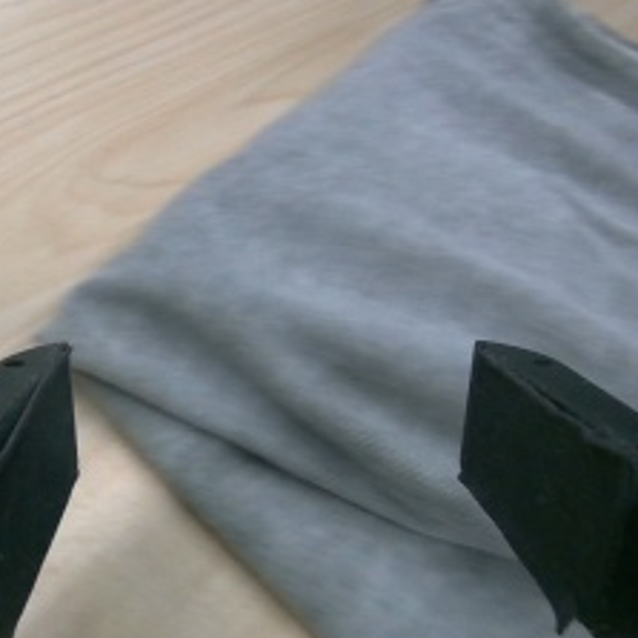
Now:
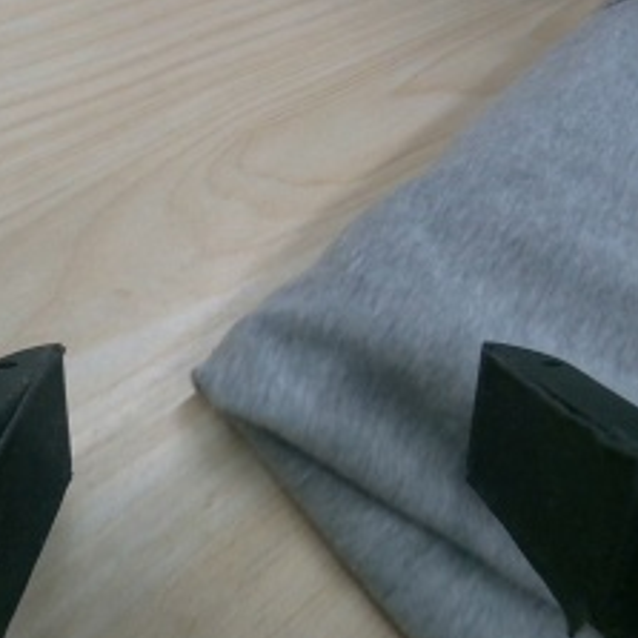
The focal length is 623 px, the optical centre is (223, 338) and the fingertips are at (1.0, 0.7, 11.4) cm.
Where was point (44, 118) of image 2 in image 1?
out of view
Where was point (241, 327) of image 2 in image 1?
[67, 295]
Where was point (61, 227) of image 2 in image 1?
out of view
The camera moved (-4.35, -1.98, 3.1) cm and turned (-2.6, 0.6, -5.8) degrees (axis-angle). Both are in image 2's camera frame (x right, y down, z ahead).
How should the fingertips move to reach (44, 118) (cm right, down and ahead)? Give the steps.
Match in image 1: out of view, so can't triangulate
Depth by eye ≈ 16.8 cm
Right of the camera = (x - centre x) * depth / focal length = (44 - 223) * 16.8 / 623 = -4.8 cm
Down from the camera = (y - centre y) * depth / focal length = (118 - 338) * 16.8 / 623 = -5.9 cm
From the fingertips = (right, down, depth) - fingertips = (-4.8, -5.9, 16.8) - (1.0, 0.7, 11.4) = (-5.8, -6.6, 5.4) cm
Between the fingers? no
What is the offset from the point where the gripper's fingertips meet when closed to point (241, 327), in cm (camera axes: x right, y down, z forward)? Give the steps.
Match in image 1: (67, 295)
Lens distortion: small
Without the rotation = (67, 295) rotated by (2.6, -0.6, 5.8) degrees = (66, 250)
Parallax in x = 66 - 241 = -175 px
Pixels from centre = 66 - 223 = -157 px
Depth = (focal length * move right - pixels from centre * move ahead) / parallax = (623 * (-4.35) - (-157) * 3.1) / (-175) = (-2710.05 - (-486.7)) / (-175) = -2223.35 / (-175) = 12.7 cm
Right of the camera = (x - centre x) * depth / focal length = (241 - 223) * 12.7 / 623 = 0.4 cm
Down from the camera = (y - centre y) * depth / focal length = (327 - 338) * 12.7 / 623 = -0.2 cm
From the fingertips = (right, down, depth) - fingertips = (0.4, -0.2, 12.7) - (1.0, 0.7, 11.4) = (-0.6, -0.9, 1.3) cm
Between the fingers? no
